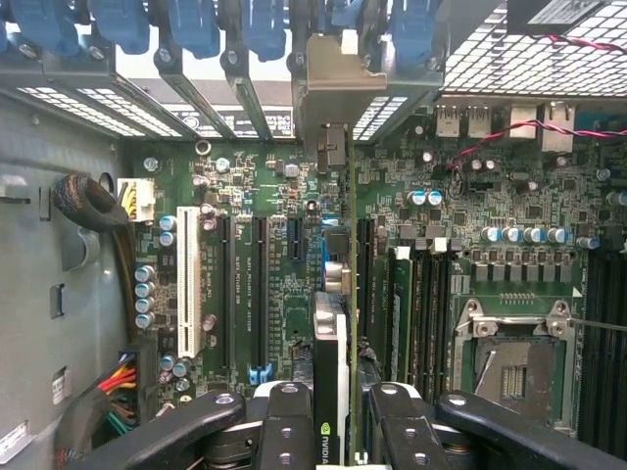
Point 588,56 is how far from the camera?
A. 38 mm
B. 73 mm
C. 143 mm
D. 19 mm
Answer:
C
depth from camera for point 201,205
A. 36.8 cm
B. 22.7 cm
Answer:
B
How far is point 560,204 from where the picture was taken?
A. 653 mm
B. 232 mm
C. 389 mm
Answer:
B
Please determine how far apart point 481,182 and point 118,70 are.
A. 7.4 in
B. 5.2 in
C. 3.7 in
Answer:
A
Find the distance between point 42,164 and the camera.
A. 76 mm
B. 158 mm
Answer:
B
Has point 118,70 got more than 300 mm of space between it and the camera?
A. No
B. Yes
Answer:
A
